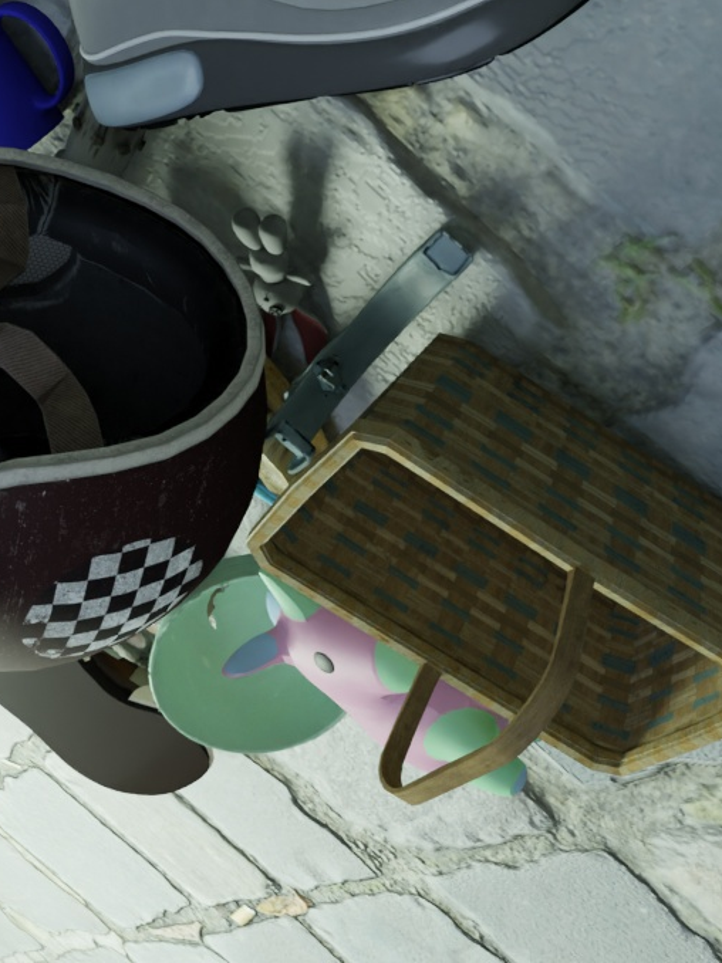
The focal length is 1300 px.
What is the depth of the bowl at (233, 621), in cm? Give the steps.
Opposite edges: (216, 567), (317, 737)
Physical size ≈ 13.7 cm
Size in the image = √((317 − 216)² + (737 − 567)²) = 198 px
Distance = focal length × physical size / size in the image = 1300 × 13.7 / 198 = 89.9 cm
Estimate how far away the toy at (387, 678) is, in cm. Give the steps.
Opposite edges: (239, 646), (525, 782)
Physical size ≈ 19.9 cm
Size in the image = √((525 − 239)² + (782 − 646)²) = 317 px
Distance = focal length × physical size / size in the image = 1300 × 19.9 / 317 = 81.6 cm
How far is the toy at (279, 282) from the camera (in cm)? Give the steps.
Opposite edges: (247, 207), (303, 370)
Physical size ≈ 9.5 cm
Size in the image = √((303 − 247)² + (370 − 207)²) = 172 px
Distance = focal length × physical size / size in the image = 1300 × 9.5 / 172 = 71.8 cm
